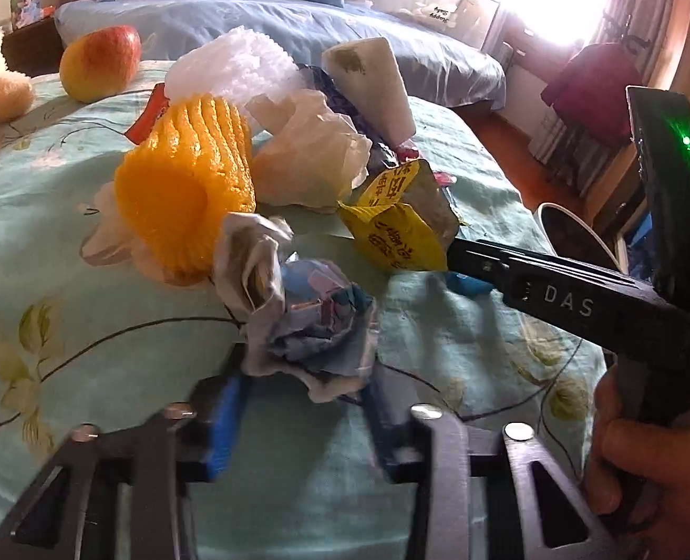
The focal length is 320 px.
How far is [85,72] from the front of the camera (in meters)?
0.181

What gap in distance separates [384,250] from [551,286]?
0.248ft

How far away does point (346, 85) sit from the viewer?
195 millimetres

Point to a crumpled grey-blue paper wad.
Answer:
(306, 323)

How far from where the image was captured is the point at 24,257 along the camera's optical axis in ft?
0.356

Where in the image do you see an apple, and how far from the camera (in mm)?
(101, 61), 183 mm

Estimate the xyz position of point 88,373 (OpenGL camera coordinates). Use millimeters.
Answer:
(-99, -39, -94)

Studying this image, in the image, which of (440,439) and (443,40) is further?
(443,40)

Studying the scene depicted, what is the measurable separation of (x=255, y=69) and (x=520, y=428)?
0.190 metres

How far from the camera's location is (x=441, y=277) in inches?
7.08

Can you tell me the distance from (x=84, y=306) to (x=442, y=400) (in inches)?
6.49

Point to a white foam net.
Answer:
(237, 66)

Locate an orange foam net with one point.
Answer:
(185, 187)

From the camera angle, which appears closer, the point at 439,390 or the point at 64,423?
the point at 64,423

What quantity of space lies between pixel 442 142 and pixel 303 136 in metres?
0.212

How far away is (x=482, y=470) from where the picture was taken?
6.9 centimetres

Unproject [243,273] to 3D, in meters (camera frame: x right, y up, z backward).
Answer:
(-0.031, 0.002, -0.096)

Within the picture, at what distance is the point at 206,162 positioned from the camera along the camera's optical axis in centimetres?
9.9

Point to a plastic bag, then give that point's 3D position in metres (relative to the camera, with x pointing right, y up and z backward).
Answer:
[311,155], at (-0.016, 0.062, -0.154)

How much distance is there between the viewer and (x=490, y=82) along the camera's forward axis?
122.0 centimetres

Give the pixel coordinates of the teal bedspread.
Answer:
(1, 250)

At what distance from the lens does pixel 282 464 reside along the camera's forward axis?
100mm

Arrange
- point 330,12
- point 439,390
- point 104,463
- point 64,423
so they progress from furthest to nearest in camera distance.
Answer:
1. point 330,12
2. point 439,390
3. point 64,423
4. point 104,463
